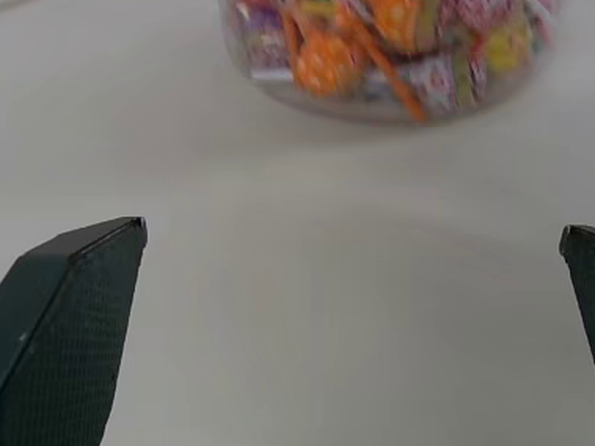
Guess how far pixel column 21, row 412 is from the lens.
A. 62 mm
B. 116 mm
A. 62 mm
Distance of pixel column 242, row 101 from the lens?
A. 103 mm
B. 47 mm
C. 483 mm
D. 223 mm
D. 223 mm
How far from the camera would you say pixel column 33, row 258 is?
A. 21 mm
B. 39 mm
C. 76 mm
C. 76 mm
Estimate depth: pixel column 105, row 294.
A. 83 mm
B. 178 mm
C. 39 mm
A. 83 mm
